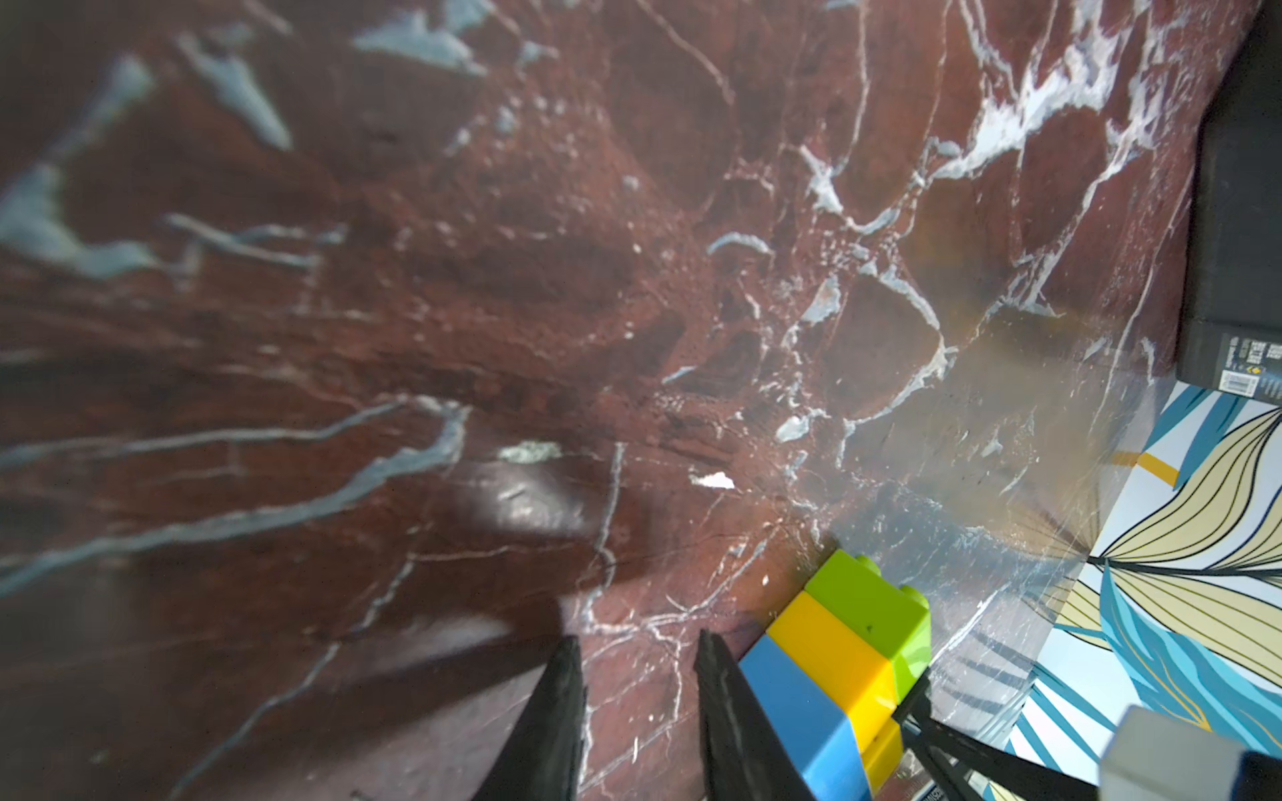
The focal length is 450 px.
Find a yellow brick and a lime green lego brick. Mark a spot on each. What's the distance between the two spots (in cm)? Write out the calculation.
Yellow brick: at (838, 660), depth ≈ 14.1 cm
Lime green lego brick: at (879, 610), depth ≈ 14.6 cm
Difference in the image plane ≈ 2.0 cm
Depth difference = 14.6 − 14.1 = 0.5 cm
Straight-line distance = √(difference in the image plane² + depth difference²) = √(2.0² + 0.5²) = 2.1 cm
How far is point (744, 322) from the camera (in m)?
0.099
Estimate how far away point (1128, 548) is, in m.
0.519
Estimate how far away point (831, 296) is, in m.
0.112
